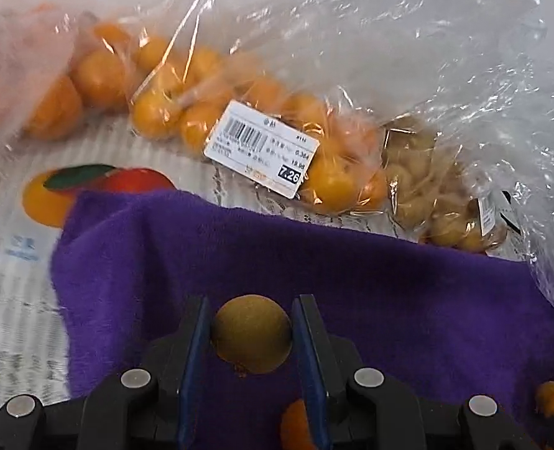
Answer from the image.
Quick one: depth of the price label at (x=263, y=143)? Report lengths in mm.

214 mm

Please report the distance between the lens and the small yellow-green round fruit at (x=252, y=333). Report lengths in mm.

115 mm

Is the point at (x=544, y=186) less than 400 mm from the camera?

yes

Depth comparison between the purple towel at (x=411, y=299) and the point at (x=132, y=263): which is farther?

the purple towel at (x=411, y=299)

What distance separates the price label at (x=263, y=143) from the small yellow-green round fruit at (x=252, y=333)? Report lengths in mm.

127 mm

When you look at this picture and think about how far things are from the camera, which would you say is nearer, the point at (x=117, y=420) or the point at (x=193, y=237)?

the point at (x=117, y=420)

Does the point at (x=457, y=120) appear closer to the camera than the point at (x=166, y=439) in this picture?

no

How far is the point at (x=236, y=334) from me, looking through this camera? Report lengths in mm.

116 mm

